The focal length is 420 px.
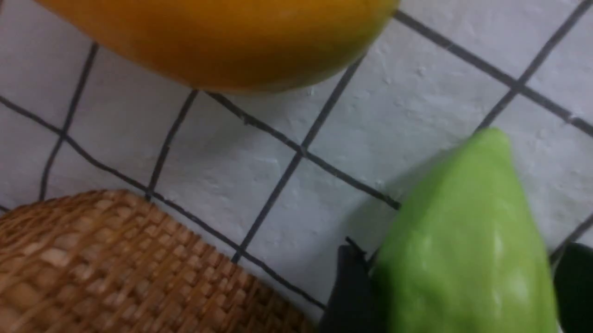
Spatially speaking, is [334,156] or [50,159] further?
[50,159]

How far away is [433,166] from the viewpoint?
12.6 cm

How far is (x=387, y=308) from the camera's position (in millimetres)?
91

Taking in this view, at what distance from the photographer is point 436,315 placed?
3.62 inches

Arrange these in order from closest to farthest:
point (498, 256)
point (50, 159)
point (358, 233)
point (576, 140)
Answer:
point (498, 256)
point (576, 140)
point (358, 233)
point (50, 159)

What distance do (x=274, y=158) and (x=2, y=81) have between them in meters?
0.12

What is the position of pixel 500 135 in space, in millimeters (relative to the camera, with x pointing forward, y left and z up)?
(116, -55, 10)

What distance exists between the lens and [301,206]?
14.2cm

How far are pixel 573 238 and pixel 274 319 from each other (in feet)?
0.32

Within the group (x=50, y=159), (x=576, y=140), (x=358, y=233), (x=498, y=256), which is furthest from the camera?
(x=50, y=159)

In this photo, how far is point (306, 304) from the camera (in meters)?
0.15

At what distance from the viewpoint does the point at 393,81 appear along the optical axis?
0.12 m

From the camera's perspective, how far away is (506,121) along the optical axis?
0.12m

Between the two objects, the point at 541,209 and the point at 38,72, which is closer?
the point at 541,209

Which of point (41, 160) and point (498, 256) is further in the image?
point (41, 160)

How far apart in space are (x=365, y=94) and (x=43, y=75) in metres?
0.12

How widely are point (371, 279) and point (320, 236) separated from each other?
0.138ft

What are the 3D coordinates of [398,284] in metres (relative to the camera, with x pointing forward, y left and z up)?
(0.098, -0.023, -0.026)

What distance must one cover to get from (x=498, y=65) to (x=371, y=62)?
0.03 m

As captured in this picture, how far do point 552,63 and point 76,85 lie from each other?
155 mm

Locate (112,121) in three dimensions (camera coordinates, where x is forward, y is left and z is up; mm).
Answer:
(154, 69, 18)

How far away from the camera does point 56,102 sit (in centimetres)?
15.9

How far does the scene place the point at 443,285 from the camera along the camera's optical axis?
0.09 meters
